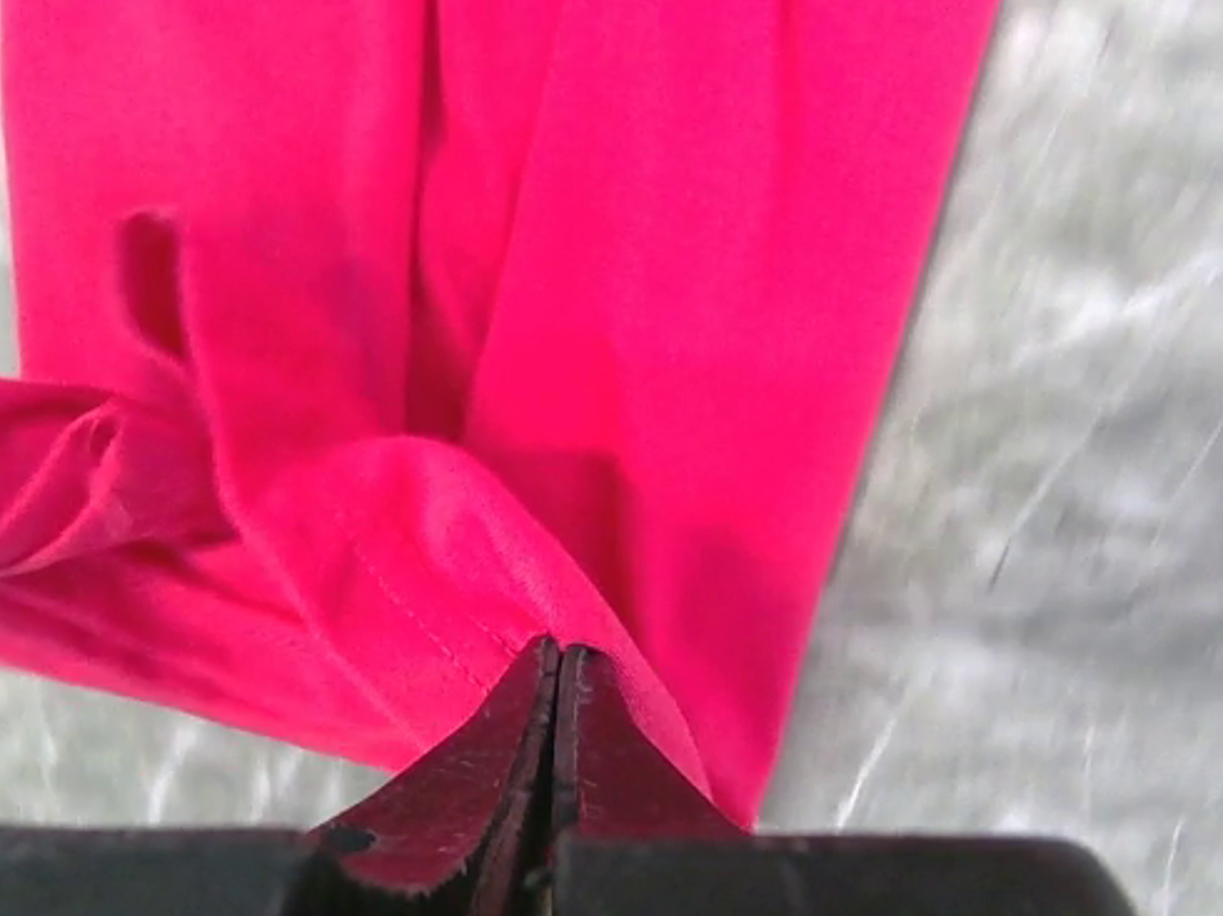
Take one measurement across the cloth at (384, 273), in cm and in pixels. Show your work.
Actual size ≈ 21.0 cm
Edge pixels: (7, 172), (875, 406)
Size in pixels = √((875 - 7)² + (406 - 172)²) = 899 px
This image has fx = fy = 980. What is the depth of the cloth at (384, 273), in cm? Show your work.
Distance from the camera = focal length × actual size / size in pixels = 980 × 21.0 / 899 = 22.9 cm
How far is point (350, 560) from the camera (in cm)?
16.7
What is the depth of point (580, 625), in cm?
14.8
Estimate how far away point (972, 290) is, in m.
0.199
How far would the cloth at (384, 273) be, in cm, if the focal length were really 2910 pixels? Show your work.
Distance from the camera = focal length × actual size / size in pixels = 2910 × 21.0 / 899 = 68.0 cm
